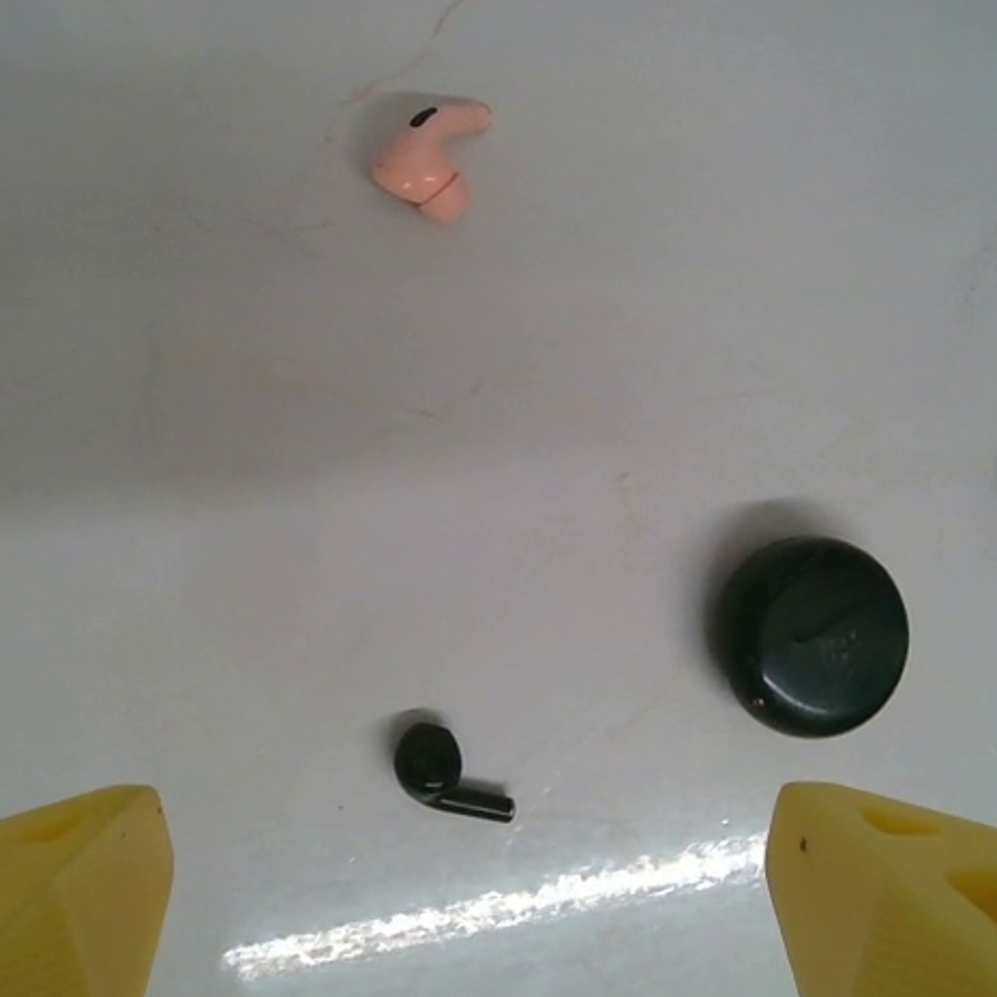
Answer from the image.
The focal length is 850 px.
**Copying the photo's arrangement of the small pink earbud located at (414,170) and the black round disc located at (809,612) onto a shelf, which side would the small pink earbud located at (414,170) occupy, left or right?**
Left.

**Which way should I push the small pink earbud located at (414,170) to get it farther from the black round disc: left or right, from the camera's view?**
Left.

